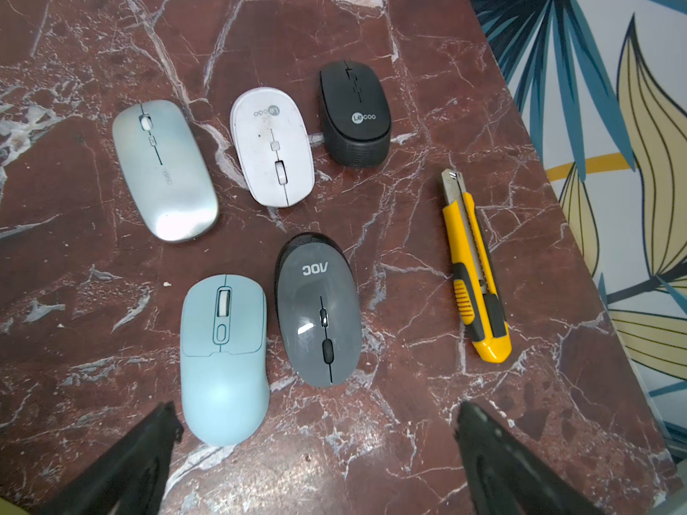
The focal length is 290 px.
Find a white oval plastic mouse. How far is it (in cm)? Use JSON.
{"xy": [269, 136], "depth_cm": 22.6}
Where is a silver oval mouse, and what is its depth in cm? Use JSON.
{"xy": [158, 152], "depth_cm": 21.6}
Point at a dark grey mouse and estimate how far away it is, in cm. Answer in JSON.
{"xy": [315, 290], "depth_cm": 20.6}
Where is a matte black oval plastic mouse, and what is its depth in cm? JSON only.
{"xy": [355, 115], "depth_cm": 24.0}
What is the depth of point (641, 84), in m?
0.255
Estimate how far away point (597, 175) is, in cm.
30.5
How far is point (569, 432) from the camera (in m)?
0.250
